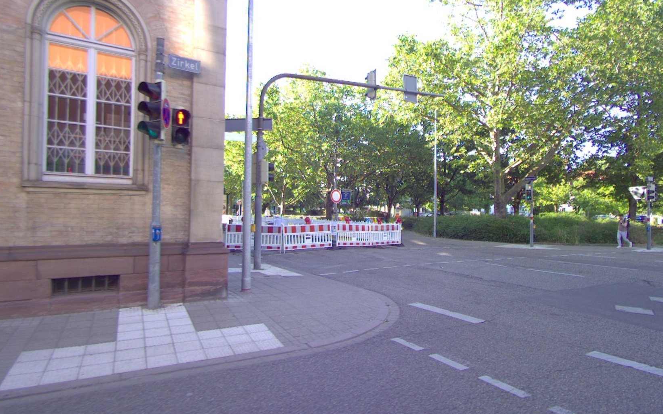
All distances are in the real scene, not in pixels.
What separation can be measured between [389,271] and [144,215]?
5.97 metres

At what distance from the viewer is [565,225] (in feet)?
73.2

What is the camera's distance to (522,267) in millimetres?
10948

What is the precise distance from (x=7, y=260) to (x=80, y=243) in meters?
0.85

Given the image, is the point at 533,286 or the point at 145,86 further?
the point at 533,286

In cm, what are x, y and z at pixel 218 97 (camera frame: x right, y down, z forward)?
(-193, -178, 677)

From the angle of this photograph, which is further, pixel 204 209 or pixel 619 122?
pixel 619 122

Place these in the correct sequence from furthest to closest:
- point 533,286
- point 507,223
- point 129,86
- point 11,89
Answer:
1. point 507,223
2. point 533,286
3. point 129,86
4. point 11,89

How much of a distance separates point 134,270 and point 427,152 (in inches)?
1130

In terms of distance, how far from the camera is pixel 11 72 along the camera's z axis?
5420 mm

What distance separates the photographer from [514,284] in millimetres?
8360

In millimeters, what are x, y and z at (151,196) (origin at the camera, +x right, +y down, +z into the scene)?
(-2719, -148, 6039)

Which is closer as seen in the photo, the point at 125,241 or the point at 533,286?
the point at 125,241

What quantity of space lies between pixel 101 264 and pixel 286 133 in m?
33.6

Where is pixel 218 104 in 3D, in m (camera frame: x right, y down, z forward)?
(-1.92, -1.67, 6.75)

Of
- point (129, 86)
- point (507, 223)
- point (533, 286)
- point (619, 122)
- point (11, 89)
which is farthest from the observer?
point (619, 122)

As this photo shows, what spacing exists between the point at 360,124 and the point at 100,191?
29790mm

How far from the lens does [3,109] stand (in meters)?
5.36

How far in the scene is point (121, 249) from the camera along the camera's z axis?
6023 millimetres

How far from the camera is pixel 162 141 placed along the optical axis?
6.16 metres

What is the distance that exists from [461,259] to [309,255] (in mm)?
4932

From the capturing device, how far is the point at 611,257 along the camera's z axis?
1396 cm

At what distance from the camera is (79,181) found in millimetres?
5759
